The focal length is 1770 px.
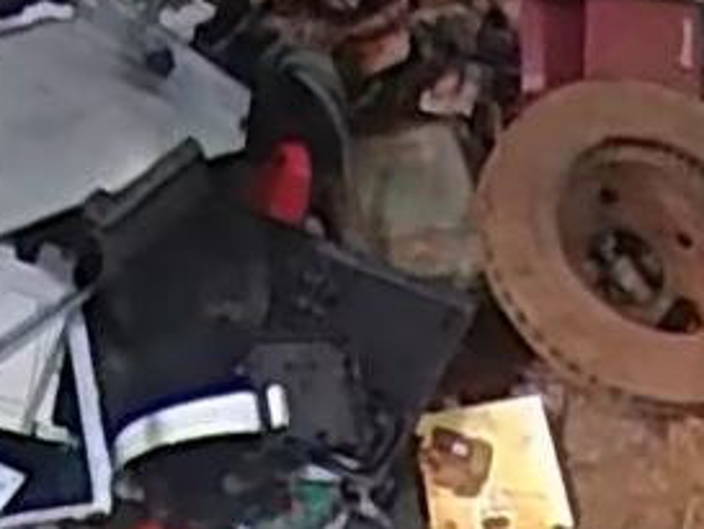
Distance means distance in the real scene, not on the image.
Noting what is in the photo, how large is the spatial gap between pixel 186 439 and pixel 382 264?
196 millimetres

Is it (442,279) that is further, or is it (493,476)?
(442,279)

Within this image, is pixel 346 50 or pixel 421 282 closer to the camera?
pixel 421 282

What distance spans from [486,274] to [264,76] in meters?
0.23

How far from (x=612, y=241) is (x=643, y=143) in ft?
0.24

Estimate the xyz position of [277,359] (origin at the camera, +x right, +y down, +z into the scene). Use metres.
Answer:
(-0.047, 0.061, 1.123)

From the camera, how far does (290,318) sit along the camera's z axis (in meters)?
1.19

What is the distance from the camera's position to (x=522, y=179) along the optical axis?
126.3 cm

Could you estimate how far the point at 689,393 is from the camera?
1.18 m

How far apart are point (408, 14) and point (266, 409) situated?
15.08 inches

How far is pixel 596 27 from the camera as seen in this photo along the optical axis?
1359 millimetres

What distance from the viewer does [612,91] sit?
123.6 cm

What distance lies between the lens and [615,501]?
115.8 centimetres

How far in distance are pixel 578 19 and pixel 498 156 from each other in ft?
0.56

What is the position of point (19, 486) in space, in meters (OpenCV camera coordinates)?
(-0.196, 0.131, 1.041)

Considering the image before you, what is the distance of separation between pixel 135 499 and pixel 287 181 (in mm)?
271

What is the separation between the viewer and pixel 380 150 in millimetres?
1287

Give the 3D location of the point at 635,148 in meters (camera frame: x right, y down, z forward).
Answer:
(0.201, -0.082, 1.251)

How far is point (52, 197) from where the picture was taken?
110.7 cm

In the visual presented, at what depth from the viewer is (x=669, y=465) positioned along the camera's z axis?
116.2cm
